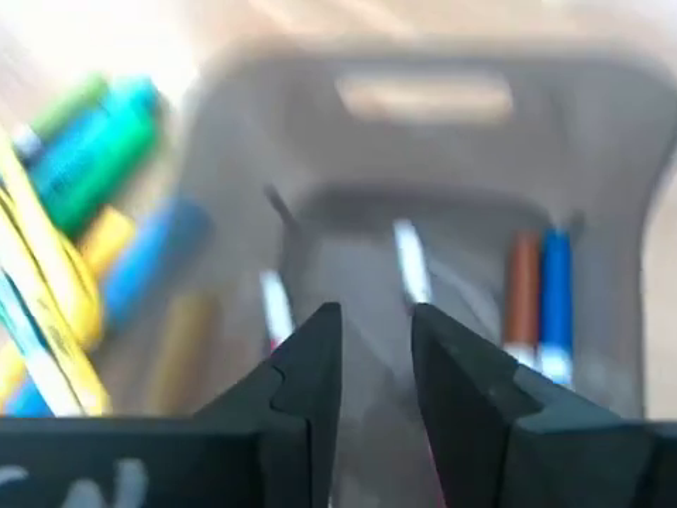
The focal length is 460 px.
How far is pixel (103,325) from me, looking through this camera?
approx. 19.4 centimetres

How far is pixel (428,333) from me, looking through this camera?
approx. 9.3 centimetres

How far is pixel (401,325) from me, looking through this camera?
approx. 19.1 centimetres

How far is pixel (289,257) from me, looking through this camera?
approx. 20.9 centimetres

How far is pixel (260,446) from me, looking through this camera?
approx. 3.5 centimetres

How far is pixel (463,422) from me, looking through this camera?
approx. 7.6 centimetres

